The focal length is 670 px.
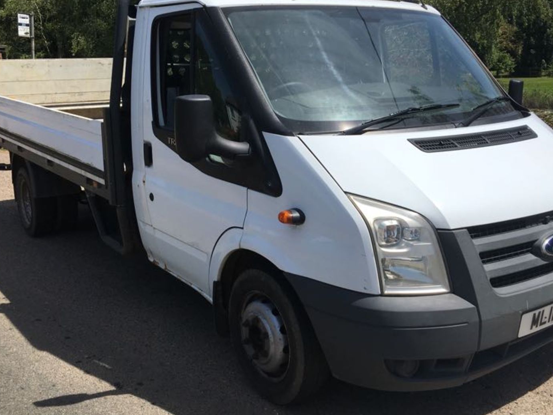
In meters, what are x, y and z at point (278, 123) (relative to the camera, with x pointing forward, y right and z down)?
(3.40, 0.01, -0.43)

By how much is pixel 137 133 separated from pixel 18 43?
24429 mm

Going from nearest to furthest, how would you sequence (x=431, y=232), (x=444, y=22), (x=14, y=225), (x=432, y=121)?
(x=431, y=232) → (x=432, y=121) → (x=444, y=22) → (x=14, y=225)

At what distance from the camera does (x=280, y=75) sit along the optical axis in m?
3.65

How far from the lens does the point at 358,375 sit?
3.19 meters

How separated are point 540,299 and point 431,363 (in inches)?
24.5

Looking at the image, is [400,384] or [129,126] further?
[129,126]

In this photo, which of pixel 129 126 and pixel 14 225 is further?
pixel 14 225

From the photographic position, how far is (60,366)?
4.33 metres

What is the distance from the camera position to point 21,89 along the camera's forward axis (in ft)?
26.6

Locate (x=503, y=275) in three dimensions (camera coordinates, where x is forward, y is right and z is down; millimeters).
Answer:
(3112, 1068, 317)

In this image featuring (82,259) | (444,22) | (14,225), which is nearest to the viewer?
(444,22)

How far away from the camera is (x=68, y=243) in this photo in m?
7.17

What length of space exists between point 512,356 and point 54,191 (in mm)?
5110

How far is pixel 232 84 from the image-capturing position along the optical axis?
3.65 m

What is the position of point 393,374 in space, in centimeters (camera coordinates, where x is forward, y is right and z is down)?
(313, 55, 78)

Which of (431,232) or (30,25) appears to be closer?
(431,232)

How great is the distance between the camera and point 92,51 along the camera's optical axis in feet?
73.2

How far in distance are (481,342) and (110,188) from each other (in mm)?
2919

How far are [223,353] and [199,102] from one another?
1.86 metres

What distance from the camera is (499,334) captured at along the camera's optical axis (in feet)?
10.2

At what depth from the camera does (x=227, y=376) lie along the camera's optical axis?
13.5 ft

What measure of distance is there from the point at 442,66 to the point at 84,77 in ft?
17.5
